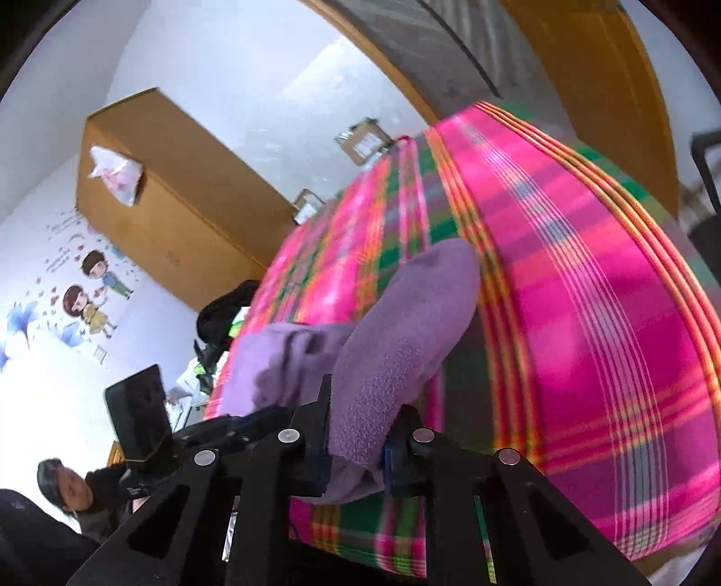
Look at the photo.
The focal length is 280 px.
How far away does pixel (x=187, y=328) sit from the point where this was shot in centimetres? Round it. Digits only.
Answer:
166
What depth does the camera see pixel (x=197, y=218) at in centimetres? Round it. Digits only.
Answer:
110
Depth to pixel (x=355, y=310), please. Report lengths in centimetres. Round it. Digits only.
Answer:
32
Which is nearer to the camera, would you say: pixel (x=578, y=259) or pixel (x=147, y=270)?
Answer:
pixel (x=578, y=259)
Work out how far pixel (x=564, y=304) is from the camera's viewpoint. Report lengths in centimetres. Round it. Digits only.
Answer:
15
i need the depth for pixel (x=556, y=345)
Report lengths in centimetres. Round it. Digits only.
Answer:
14
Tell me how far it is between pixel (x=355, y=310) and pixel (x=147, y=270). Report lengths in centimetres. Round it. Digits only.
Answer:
185
